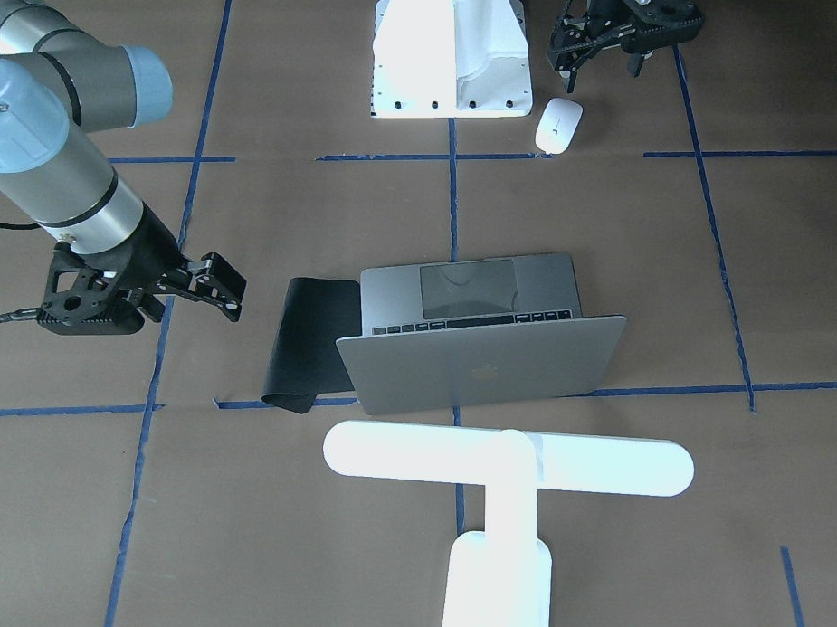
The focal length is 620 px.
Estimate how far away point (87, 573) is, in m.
0.73
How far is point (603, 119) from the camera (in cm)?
104.2
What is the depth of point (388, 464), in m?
0.46
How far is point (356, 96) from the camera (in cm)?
103.6
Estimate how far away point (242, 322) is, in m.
0.87
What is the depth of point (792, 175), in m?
1.01
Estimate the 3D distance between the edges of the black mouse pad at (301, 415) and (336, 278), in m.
0.20
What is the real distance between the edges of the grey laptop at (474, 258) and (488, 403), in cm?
21.6
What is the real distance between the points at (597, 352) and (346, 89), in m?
0.65
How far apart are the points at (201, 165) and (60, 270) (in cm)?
24.8
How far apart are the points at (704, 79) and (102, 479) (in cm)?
109.6
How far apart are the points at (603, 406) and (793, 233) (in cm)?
42.1
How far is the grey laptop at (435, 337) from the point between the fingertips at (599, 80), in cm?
40.2
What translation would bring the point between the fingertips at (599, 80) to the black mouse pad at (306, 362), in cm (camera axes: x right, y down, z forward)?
-38.6, 36.1, 4.6
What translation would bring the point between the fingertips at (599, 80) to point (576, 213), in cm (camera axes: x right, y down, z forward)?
-0.7, 13.8, 17.5
